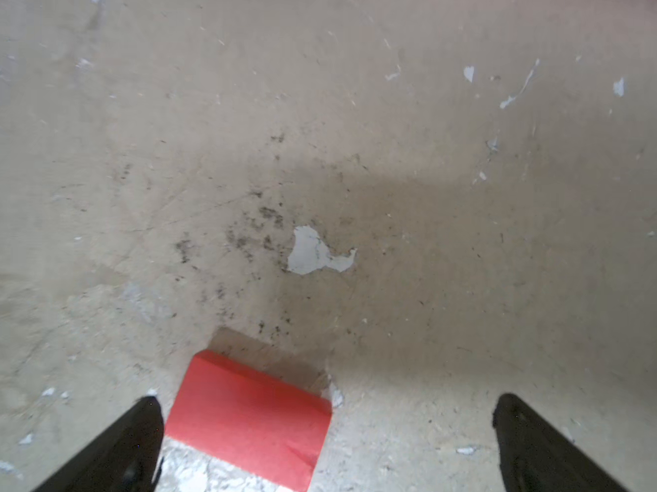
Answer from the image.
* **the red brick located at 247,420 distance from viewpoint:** 133 mm
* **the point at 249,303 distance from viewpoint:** 151 mm
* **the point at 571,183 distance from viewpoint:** 154 mm
